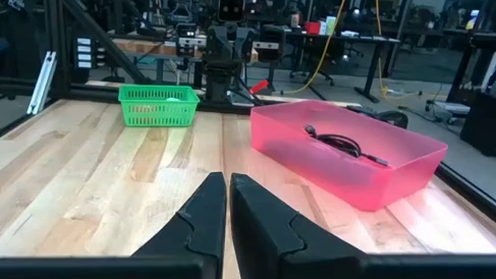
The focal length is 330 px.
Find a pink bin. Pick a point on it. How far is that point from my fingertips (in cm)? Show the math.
Where the fingertips would meet: at (234, 188), depth ≈ 10.9 cm
Pink bin: at (370, 184), depth ≈ 40.3 cm
Ahead = object depth - fingertip depth = 40.3 - 10.9 = 29.4 cm
Right of the fingertips ≈ 19.5 cm
Down from the fingertips ≈ 4.6 cm
Distance = sqrt(ahead^2 + right^2 + down^2) = sqrt(29.4^2 + 19.5^2 + 4.6^2) = 35.6 cm
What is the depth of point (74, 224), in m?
0.359
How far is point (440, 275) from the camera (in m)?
0.034
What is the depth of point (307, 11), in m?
4.217
